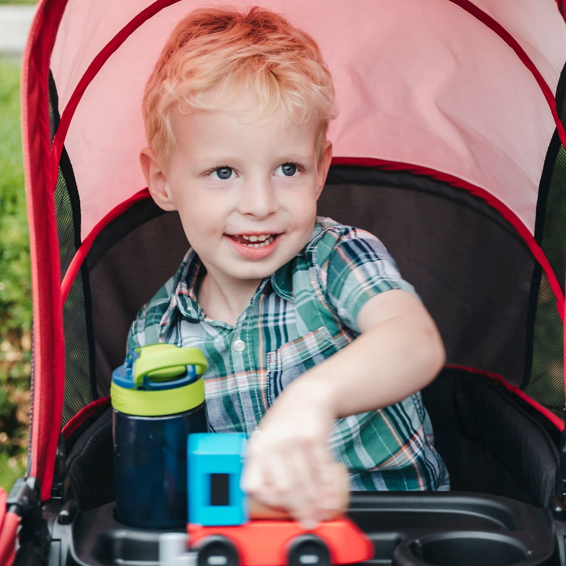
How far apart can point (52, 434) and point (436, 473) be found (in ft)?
2.68

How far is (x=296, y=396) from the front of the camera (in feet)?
3.94

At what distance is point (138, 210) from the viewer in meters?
2.25

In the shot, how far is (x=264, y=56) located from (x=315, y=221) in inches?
14.2

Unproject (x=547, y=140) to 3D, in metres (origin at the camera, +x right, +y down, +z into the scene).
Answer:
(0.58, -0.31, 1.98)

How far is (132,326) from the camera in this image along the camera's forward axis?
2092 millimetres

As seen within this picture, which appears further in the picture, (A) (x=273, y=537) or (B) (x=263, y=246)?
(B) (x=263, y=246)

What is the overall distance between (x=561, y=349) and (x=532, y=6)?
721mm

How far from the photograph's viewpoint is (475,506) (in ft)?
5.06

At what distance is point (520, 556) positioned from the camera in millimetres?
1433

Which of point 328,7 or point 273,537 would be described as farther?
point 328,7

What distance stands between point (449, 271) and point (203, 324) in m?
0.75

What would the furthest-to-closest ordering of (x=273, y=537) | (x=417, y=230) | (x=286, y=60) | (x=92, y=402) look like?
(x=417, y=230)
(x=92, y=402)
(x=286, y=60)
(x=273, y=537)

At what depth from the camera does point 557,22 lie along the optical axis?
1742 millimetres

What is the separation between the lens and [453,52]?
2070mm

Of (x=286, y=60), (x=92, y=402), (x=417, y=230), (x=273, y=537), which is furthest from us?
(x=417, y=230)

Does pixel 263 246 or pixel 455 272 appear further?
pixel 455 272

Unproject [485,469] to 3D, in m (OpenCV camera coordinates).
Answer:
(0.47, 0.43, 2.11)

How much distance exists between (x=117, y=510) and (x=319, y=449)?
1.76ft

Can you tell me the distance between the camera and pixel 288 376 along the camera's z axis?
182cm

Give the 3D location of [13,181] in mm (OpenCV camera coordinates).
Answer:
(-917, -344, 3138)

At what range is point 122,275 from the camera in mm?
2230

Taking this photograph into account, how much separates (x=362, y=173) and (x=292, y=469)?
1405 mm
